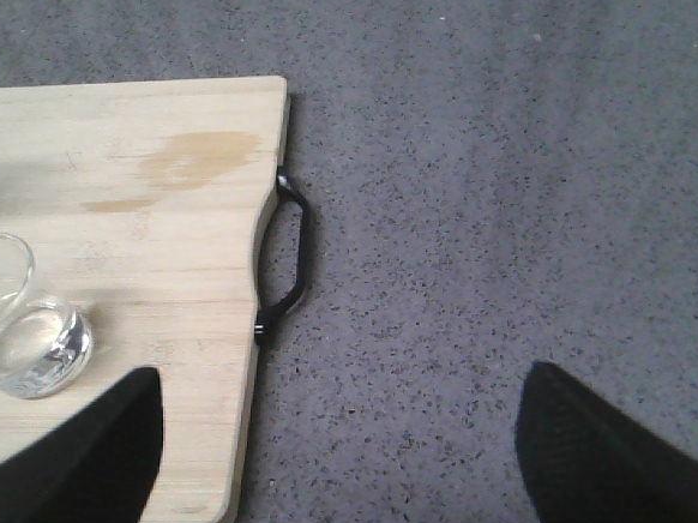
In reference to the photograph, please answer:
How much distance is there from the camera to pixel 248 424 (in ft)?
0.851

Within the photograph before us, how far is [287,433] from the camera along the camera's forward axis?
262 millimetres

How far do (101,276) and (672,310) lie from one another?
0.927 ft

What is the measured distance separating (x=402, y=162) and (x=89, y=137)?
19.5 cm

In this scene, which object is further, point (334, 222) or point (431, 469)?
point (334, 222)

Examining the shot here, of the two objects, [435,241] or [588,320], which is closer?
[588,320]

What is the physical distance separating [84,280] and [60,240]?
34 mm

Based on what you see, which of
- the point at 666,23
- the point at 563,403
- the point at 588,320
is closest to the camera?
the point at 563,403

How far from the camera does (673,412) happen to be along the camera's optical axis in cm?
25.6

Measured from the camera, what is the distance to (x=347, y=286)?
30.7 cm

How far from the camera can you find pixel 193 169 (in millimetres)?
342

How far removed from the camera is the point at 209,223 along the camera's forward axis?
1.039 feet

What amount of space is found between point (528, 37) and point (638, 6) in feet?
0.300

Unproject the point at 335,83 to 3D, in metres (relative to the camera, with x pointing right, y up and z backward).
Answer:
(-0.010, 0.126, -0.411)

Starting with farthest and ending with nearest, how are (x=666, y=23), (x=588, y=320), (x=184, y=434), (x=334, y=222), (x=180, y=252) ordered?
1. (x=666, y=23)
2. (x=334, y=222)
3. (x=180, y=252)
4. (x=588, y=320)
5. (x=184, y=434)

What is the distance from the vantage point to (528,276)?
0.303 meters

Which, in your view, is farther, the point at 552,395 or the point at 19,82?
the point at 19,82

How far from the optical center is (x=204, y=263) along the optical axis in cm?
30.0

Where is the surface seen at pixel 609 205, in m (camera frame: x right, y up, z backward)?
(0.145, 0.031, -0.327)

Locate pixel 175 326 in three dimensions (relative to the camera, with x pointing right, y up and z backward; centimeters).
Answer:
(-8.2, -3.1, -27.9)

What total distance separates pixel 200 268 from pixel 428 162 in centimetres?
15.2

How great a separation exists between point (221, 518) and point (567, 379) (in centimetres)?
16.5

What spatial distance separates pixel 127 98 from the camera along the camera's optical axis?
38.6 centimetres
